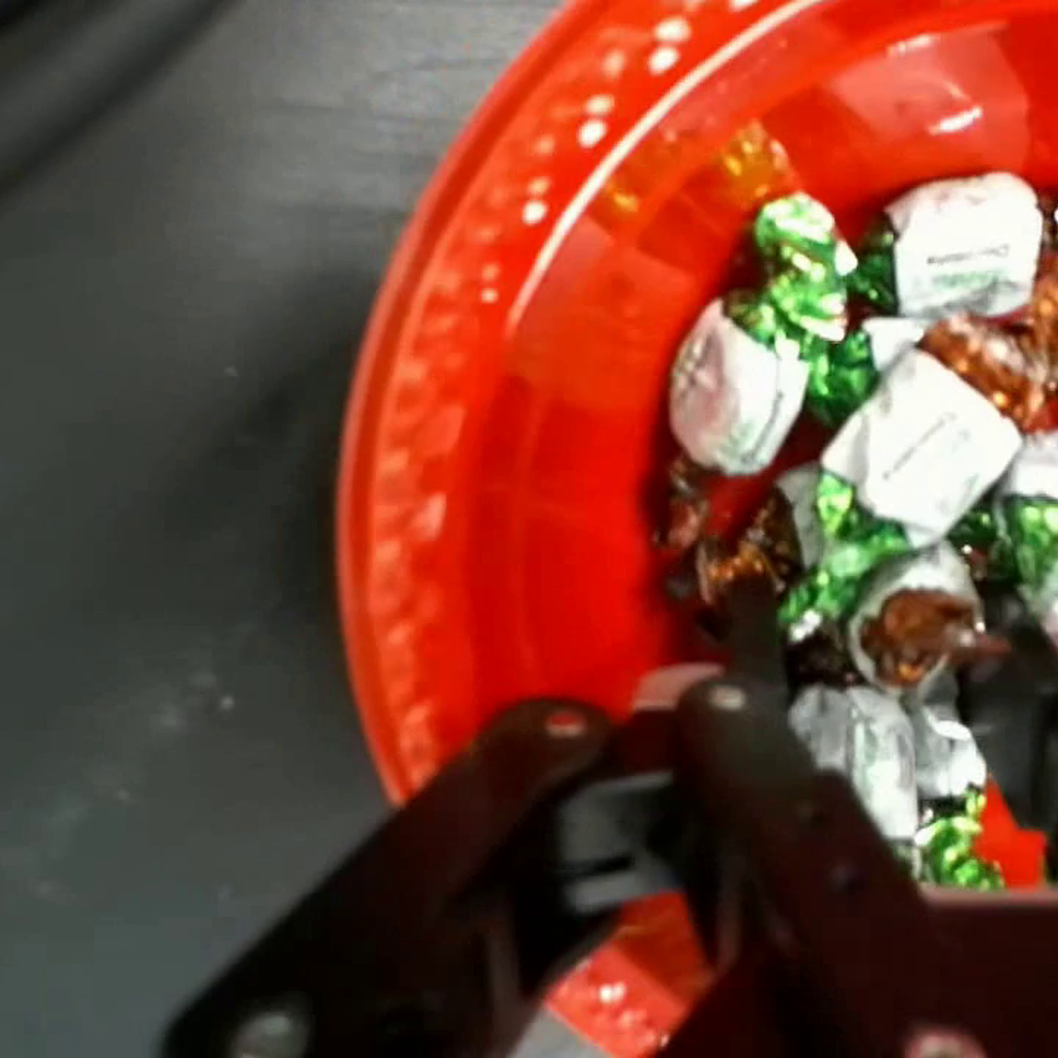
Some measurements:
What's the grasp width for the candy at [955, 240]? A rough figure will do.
1 inch or so.
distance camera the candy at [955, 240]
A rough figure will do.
It's 6 inches away.
